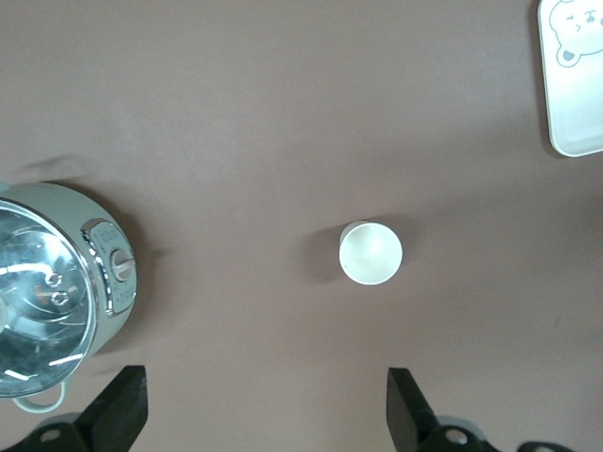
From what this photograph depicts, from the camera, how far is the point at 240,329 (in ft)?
1.97

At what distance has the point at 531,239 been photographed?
586mm

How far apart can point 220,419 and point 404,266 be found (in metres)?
0.37

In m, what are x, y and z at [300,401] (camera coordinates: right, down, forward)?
(-0.001, 0.271, 0.622)

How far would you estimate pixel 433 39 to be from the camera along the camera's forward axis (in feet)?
1.76

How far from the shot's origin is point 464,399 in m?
0.63

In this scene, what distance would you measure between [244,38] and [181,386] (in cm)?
50.7

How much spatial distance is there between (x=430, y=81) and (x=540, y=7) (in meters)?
0.16

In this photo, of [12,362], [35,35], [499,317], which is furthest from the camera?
[499,317]

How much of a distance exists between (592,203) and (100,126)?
689 millimetres

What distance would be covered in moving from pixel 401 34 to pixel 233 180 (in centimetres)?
29.2

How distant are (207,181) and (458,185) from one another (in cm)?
34.7

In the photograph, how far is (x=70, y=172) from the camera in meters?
0.56

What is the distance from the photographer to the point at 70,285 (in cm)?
47.7

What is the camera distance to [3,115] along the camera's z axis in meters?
0.54

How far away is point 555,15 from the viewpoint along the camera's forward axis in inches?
20.98

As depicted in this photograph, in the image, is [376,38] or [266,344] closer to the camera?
[376,38]

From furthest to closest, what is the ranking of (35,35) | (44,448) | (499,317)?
1. (499,317)
2. (35,35)
3. (44,448)

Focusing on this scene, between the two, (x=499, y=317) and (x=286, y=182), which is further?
(x=499, y=317)

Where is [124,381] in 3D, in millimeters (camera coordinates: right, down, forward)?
(-60, 53, 135)

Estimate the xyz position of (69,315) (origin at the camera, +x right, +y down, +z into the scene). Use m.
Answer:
(-0.288, 0.111, 0.494)

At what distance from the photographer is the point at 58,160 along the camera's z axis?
21.75 inches

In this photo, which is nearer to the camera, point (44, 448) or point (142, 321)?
point (44, 448)
